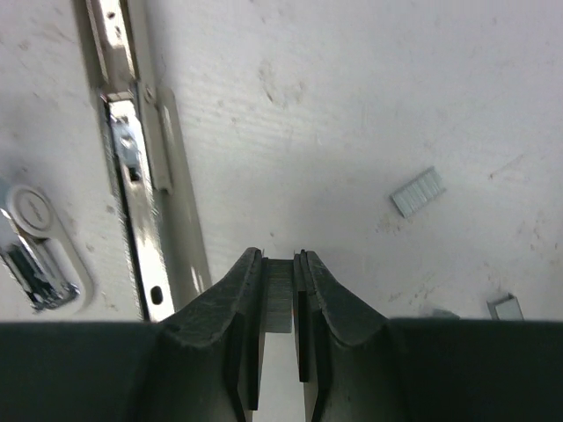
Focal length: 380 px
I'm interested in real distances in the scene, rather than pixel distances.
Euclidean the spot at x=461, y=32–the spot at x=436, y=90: 29 mm
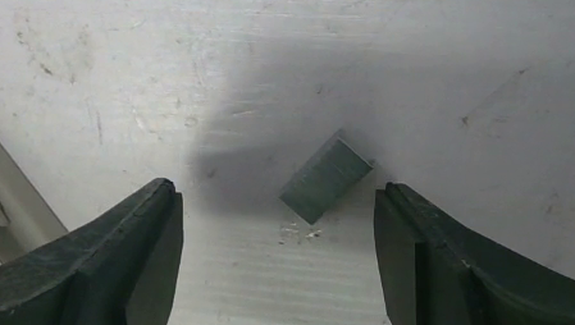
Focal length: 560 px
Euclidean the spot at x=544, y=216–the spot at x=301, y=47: 77 mm
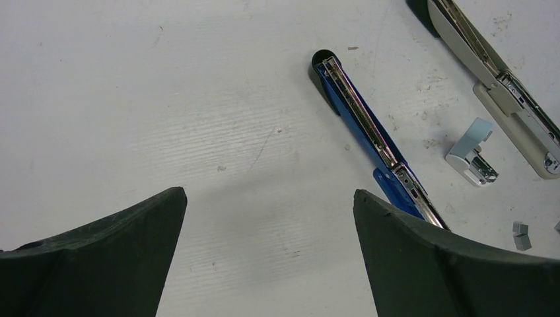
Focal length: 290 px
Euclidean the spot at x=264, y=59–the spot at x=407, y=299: 268 mm
